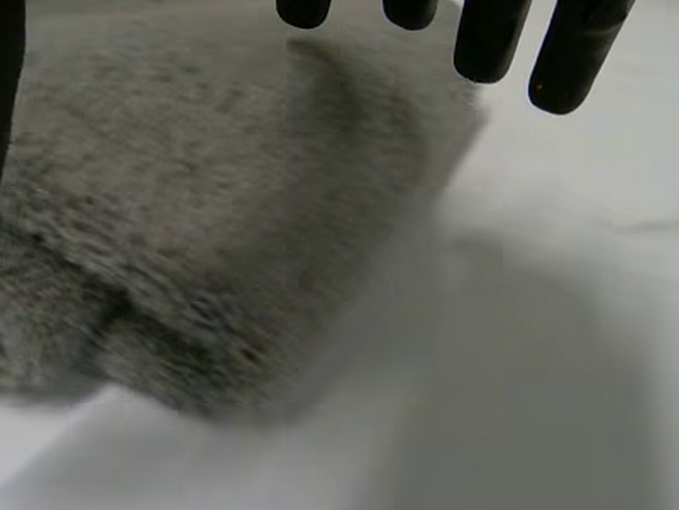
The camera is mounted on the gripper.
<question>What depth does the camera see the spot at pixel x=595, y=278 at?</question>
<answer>approx. 19.5 centimeters</answer>
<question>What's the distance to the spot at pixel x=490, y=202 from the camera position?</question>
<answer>approx. 23.3 centimeters</answer>
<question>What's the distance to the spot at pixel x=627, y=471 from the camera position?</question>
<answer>approx. 13.6 centimeters</answer>
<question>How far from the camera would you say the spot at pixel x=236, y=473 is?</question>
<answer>approx. 13.0 centimeters</answer>
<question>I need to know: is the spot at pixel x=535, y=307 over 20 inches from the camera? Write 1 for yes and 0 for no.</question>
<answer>0</answer>
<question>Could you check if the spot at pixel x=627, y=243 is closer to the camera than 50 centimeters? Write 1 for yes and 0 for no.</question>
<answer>1</answer>
